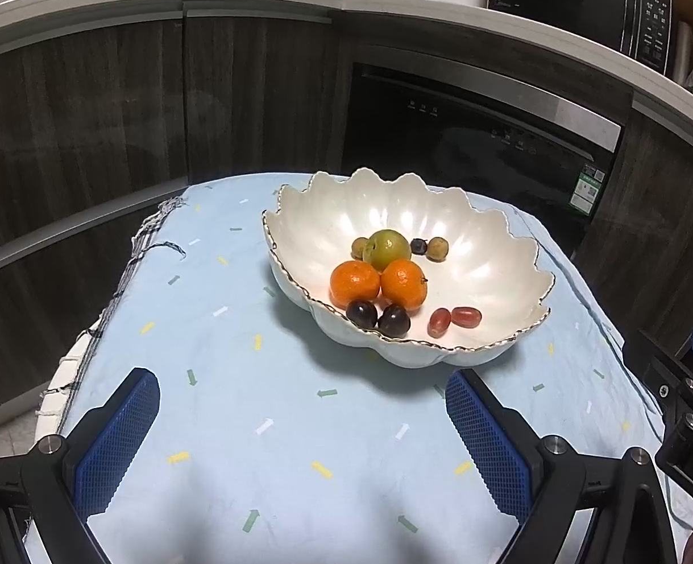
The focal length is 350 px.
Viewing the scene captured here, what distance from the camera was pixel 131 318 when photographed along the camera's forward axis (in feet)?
0.843

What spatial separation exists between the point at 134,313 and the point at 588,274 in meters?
0.701

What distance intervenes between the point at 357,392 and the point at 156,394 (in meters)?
0.178

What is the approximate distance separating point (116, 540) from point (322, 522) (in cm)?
12.6

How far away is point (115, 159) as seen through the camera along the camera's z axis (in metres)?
0.456

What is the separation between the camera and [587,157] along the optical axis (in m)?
0.461

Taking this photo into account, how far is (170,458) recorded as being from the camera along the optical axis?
18.2 centimetres

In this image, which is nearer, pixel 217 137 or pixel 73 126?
pixel 73 126

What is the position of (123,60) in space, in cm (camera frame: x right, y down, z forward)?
(-32.8, -34.1, 37.0)

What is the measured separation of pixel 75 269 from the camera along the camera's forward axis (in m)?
0.484

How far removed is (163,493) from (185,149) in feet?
1.875

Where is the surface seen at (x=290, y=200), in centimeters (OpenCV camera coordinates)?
(-5.7, -8.4, 34.8)

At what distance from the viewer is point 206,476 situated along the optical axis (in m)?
0.180

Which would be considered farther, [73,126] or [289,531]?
[73,126]

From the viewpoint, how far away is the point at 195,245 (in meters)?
0.355

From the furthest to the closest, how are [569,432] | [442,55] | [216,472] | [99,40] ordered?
[442,55], [99,40], [569,432], [216,472]

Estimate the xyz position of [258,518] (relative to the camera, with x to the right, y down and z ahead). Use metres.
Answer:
(-0.046, 0.140, 0.166)

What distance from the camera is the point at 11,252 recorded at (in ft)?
1.209

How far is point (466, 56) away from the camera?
0.523 m

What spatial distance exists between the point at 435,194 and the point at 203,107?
0.432 metres

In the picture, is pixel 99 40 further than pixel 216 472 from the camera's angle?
Yes

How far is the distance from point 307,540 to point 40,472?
0.164 metres

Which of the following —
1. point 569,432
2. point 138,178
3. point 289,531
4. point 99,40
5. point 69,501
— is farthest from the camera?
point 138,178
